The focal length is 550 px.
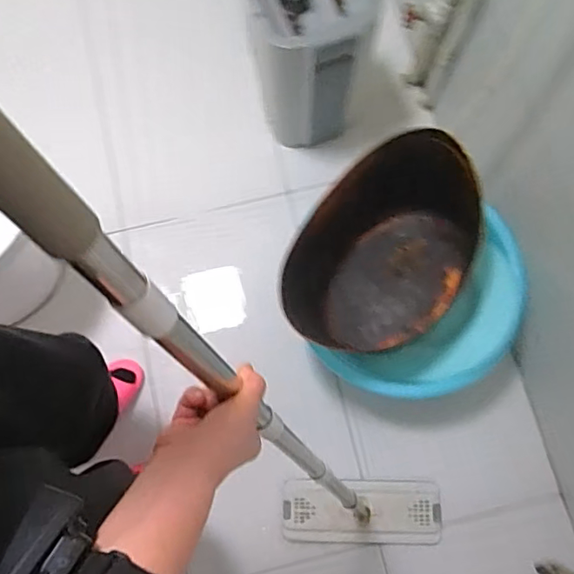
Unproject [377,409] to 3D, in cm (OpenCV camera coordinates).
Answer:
(20.4, 27.4, 123.0)

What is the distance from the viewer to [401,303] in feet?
3.699

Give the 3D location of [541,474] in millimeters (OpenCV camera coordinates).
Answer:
(522, 385, 1125)

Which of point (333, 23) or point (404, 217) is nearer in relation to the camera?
point (333, 23)

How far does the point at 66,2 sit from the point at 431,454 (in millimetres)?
1494

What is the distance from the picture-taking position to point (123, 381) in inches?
45.78

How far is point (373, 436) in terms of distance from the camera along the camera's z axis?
120.3 centimetres

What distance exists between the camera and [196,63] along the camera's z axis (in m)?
1.430

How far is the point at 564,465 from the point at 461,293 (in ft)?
1.172

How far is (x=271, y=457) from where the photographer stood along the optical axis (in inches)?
45.12

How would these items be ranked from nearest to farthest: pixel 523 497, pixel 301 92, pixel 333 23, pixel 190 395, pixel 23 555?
pixel 23 555
pixel 190 395
pixel 333 23
pixel 523 497
pixel 301 92

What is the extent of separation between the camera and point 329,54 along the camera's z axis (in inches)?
39.93

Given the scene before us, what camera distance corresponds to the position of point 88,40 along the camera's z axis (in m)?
1.485

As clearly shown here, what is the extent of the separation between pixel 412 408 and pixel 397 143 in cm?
58.5

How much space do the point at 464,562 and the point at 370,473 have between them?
267 mm

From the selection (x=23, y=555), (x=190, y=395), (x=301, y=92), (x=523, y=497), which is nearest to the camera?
(x=23, y=555)

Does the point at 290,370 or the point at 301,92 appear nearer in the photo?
the point at 290,370

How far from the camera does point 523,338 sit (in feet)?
3.517

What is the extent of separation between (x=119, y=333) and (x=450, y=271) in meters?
0.753

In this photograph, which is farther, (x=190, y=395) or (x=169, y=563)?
(x=190, y=395)

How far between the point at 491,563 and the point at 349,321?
576 mm

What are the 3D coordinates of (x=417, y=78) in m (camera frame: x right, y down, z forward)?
(0.309, -0.495, 1.302)

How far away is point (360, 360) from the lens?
1.098 metres
